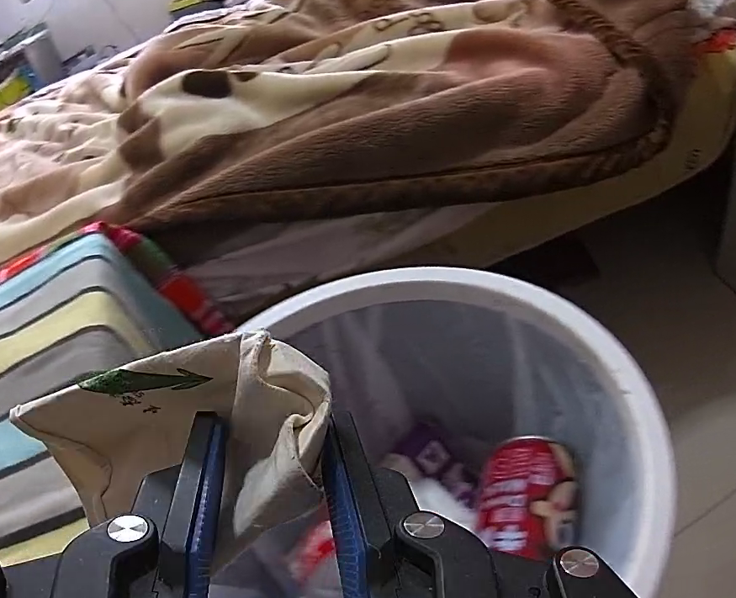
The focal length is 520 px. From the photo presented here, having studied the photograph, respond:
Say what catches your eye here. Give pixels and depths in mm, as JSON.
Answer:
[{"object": "brown blanket", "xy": [405, 81], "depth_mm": 624}, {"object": "cream cloth bag", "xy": [152, 417], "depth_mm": 119}, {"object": "bin", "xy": [640, 400], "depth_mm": 190}, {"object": "red wrapper", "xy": [526, 493], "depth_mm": 215}]

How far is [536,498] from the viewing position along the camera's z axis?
0.212 m

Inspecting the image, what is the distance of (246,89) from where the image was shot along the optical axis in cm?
66.5

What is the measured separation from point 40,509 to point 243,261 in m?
0.341

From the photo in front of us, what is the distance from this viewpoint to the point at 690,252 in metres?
0.897

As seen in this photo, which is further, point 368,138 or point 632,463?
point 368,138

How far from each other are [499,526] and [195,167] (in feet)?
1.753

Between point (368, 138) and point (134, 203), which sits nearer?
point (368, 138)

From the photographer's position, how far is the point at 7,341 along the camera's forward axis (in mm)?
339

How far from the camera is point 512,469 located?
230 millimetres

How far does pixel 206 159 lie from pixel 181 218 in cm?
14.5

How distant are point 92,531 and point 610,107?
0.624 meters

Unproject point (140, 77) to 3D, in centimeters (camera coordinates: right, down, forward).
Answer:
(-38.8, -39.8, 79.3)

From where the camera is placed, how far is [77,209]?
58.2 cm

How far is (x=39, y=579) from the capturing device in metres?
0.060

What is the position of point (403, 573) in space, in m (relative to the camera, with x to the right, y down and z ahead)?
(0.007, 0.043, 0.074)

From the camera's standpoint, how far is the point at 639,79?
20.77 inches

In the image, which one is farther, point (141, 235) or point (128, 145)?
point (128, 145)
